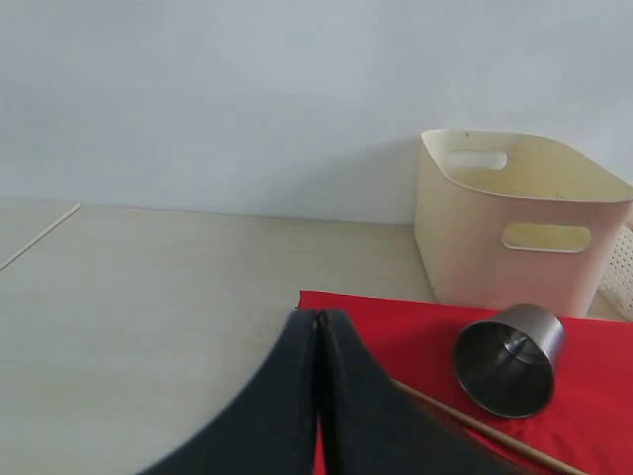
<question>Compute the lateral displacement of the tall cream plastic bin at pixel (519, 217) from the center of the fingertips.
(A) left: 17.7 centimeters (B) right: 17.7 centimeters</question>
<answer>B</answer>
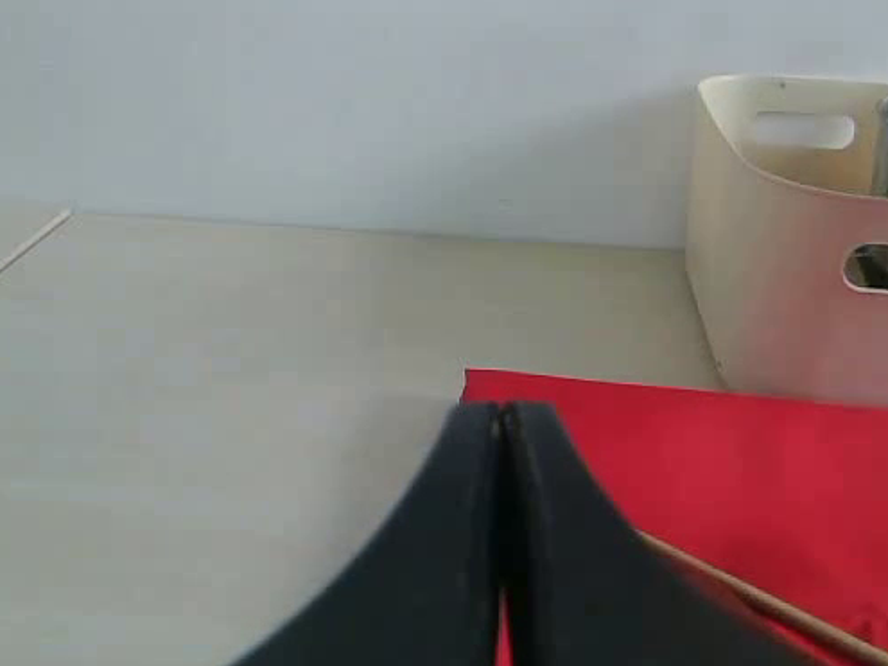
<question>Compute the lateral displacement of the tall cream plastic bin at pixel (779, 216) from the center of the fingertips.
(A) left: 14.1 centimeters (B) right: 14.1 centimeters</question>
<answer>B</answer>
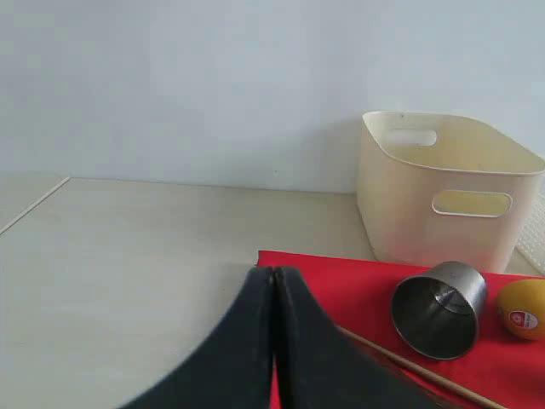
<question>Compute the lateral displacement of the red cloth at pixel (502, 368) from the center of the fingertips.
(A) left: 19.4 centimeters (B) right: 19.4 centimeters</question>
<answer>B</answer>
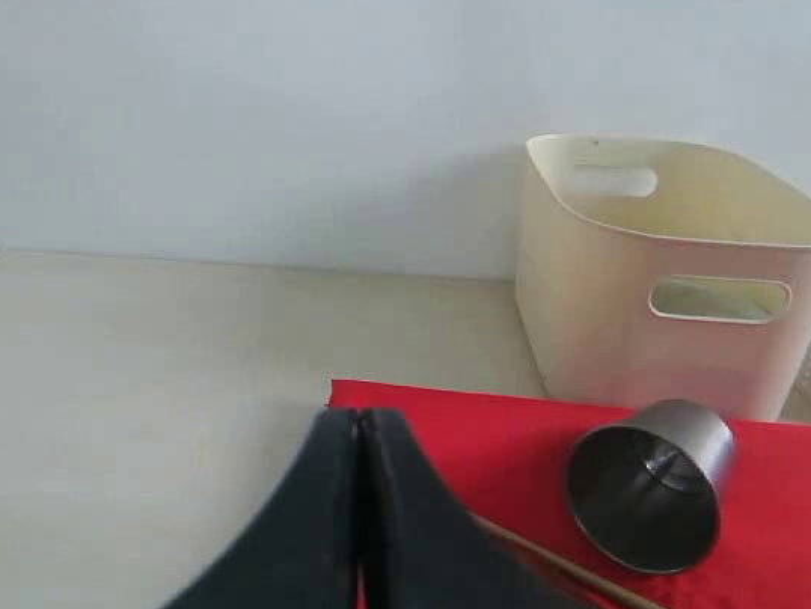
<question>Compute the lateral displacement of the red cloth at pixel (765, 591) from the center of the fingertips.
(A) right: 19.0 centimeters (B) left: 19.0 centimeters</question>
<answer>A</answer>
